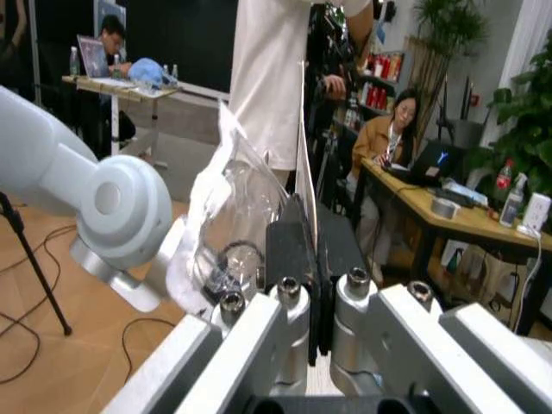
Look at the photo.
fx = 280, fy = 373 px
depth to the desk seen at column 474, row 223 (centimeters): 138
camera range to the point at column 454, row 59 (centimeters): 324
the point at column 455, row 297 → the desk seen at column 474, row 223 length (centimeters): 111
